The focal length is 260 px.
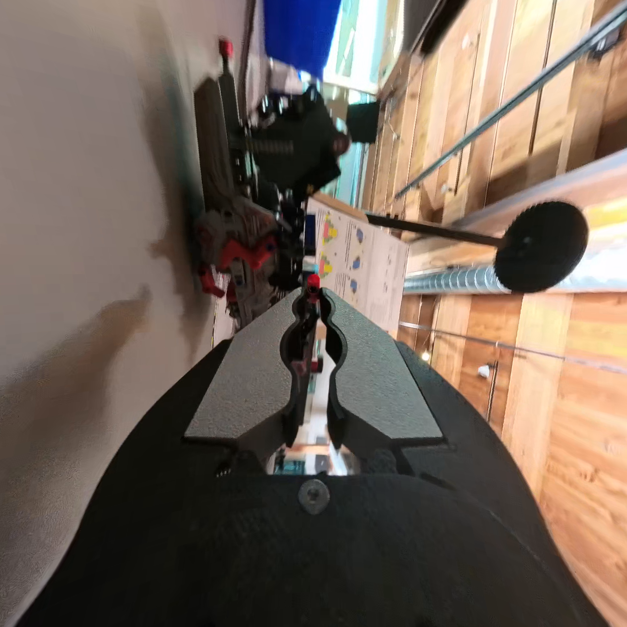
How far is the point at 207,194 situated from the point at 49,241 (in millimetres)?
101

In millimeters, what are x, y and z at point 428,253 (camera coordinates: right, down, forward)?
(1658, -865, 3799)

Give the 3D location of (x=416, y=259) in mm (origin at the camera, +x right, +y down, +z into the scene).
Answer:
(1597, -835, 4064)

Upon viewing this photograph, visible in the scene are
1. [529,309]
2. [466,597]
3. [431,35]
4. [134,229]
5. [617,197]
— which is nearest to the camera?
[466,597]

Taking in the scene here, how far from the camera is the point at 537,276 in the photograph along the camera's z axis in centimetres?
113.0

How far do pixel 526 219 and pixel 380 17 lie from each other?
635.7cm

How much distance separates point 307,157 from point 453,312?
13.054 ft

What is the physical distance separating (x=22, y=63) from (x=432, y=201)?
18.316ft

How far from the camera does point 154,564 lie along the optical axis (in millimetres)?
41

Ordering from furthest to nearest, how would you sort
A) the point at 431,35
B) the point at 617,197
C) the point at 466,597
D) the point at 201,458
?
the point at 617,197
the point at 431,35
the point at 201,458
the point at 466,597

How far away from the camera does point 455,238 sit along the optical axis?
111.0cm

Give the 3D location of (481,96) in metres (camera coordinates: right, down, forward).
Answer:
(2.202, -2.853, 3.454)

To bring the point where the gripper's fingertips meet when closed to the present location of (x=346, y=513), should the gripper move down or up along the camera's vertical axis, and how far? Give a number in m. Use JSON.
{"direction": "down", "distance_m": 0.050}

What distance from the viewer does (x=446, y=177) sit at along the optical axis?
14.687ft

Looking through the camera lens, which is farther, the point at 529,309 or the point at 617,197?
the point at 529,309

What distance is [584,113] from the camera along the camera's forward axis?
7.530 feet

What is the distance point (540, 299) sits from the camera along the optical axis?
7.843 ft

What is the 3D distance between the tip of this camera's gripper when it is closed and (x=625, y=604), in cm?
347.5

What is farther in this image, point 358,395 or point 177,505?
point 358,395

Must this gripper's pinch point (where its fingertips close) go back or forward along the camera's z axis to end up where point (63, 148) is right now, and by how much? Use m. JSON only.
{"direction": "back", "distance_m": 0.086}

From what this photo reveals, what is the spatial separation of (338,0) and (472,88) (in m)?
5.386

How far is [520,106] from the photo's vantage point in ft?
10.404

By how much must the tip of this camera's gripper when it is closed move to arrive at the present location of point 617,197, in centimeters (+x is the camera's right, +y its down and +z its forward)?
(190.7, -71.1, 149.6)

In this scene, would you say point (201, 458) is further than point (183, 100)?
No

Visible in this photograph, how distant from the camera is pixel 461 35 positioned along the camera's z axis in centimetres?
435.7

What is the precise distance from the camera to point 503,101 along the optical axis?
11.224 feet

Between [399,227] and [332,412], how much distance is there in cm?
112.3
